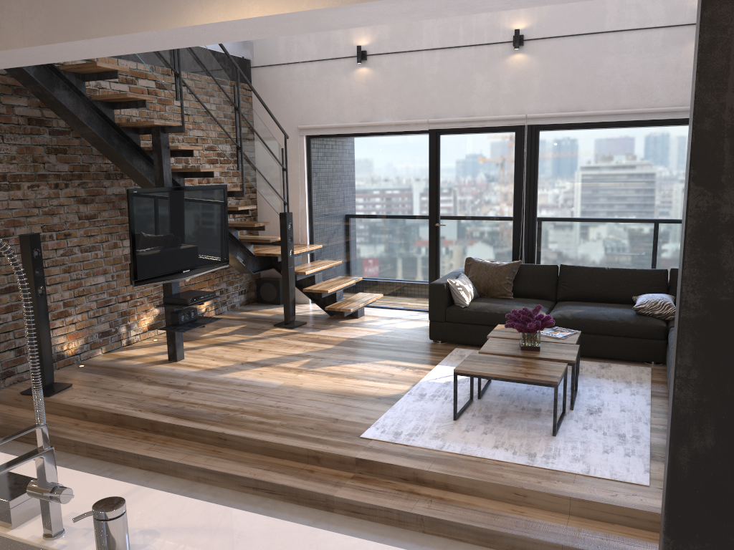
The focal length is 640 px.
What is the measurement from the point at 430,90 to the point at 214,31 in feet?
14.5

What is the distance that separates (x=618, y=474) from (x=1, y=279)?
14.8ft

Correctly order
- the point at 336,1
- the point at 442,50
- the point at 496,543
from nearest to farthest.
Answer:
the point at 336,1
the point at 496,543
the point at 442,50

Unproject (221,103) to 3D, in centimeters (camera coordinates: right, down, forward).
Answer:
(-130, -161, 565)

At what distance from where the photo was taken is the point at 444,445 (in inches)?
149

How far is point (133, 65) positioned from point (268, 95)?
1.96 metres

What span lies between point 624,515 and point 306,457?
176 centimetres

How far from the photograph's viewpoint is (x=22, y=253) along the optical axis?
464cm

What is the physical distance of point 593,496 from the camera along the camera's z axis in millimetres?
3174

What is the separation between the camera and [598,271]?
5.99 metres

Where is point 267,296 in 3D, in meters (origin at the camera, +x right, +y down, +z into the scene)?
(-1.24, 0.14, 7.89)

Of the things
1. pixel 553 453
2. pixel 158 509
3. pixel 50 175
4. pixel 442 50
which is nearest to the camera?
pixel 158 509

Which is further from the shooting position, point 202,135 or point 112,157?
point 202,135

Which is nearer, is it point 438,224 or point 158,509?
point 158,509

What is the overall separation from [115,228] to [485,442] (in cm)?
395

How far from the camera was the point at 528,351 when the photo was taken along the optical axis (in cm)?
445

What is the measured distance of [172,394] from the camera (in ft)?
15.5

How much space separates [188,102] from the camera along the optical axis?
5247mm

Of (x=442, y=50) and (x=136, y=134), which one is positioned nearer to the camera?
(x=136, y=134)

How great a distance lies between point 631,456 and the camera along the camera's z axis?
359 centimetres

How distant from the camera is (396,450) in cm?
374

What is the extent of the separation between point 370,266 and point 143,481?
165 inches

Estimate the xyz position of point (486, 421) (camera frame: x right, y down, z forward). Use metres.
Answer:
(0.77, 0.89, 4.12)
